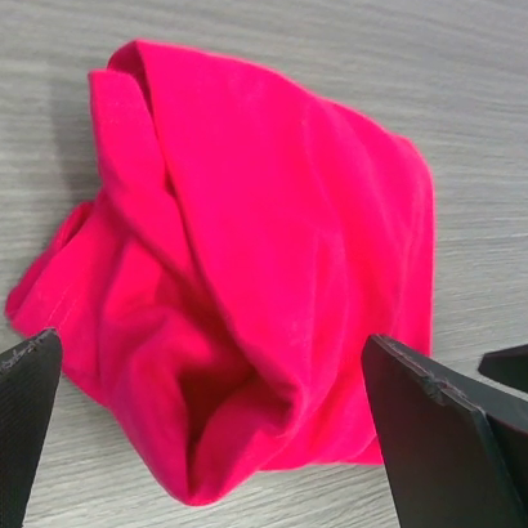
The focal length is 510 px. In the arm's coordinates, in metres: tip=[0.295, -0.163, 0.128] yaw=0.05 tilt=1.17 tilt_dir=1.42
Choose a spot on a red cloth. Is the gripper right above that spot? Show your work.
Red cloth: pixel (254, 237)
Where the gripper would land: (157, 360)
Offset right in the picture ~ 0.039 m
Offset up in the picture ~ 0.053 m
Picture right, in the arm's axes = (cos(yaw), sin(yaw)) = (cos(0.05), sin(0.05)) = (0.999, 0.050)
Picture up, in the arm's axes = (-sin(yaw), cos(yaw)) = (-0.050, 0.999)
Move = offset right * picture right + offset up * picture up = 0.039 * (0.999, 0.050) + 0.053 * (-0.050, 0.999) = (0.036, 0.055) m
Goal = tip + move = (0.295, -0.163) + (0.036, 0.055) = (0.331, -0.108) m
Distance to move = sqrt(0.036**2 + 0.055**2) = 0.066 m
Lined up (within 0.02 m)? 0.066 >= 0.02, so no
